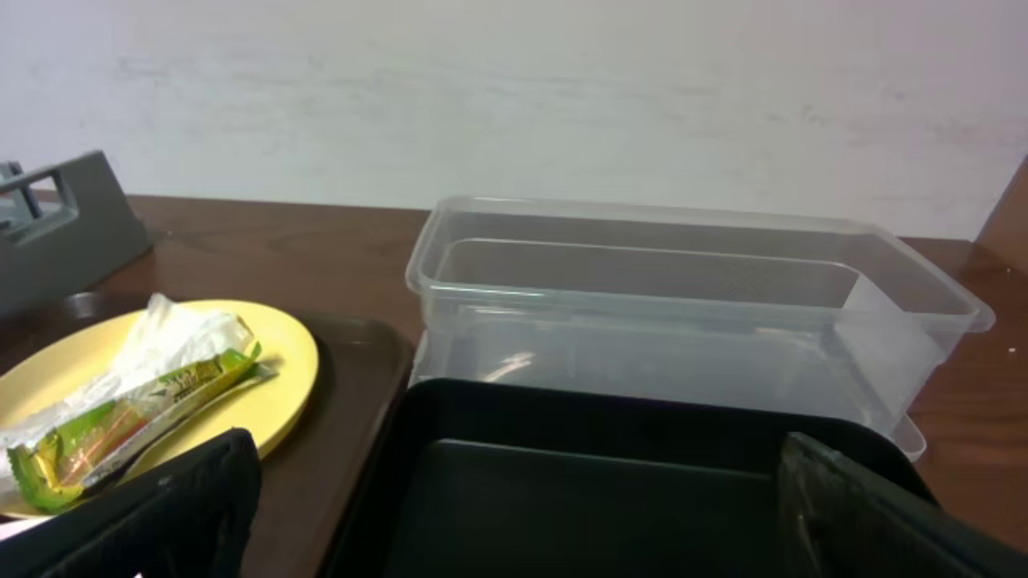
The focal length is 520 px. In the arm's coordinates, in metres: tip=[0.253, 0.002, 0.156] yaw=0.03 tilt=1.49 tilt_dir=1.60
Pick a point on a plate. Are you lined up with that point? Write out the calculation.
Plate: pixel (286, 357)
Going straight down, the gripper lands: below the image
Offset right in the image ≈ -0.152 m
Offset up in the image ≈ 0.221 m
Image right, in the arm's axes = (cos(yaw), sin(yaw)) = (cos(0.03), sin(0.03)) = (1.000, 0.030)
Image up, in the arm's axes = (-sin(yaw), cos(yaw)) = (-0.030, 1.000)
Move = offset right × image right + offset up × image up = -0.152 × (1.000, 0.030) + 0.221 × (-0.030, 1.000) = (-0.159, 0.216) m
Target = tip + move = (0.253, 0.002) + (-0.159, 0.216) = (0.094, 0.218) m
Length of the move = √((-0.159)² + 0.216²) = 0.268 m
Lined up (within 0.02 m)? 0.268 ≥ 0.02, so no
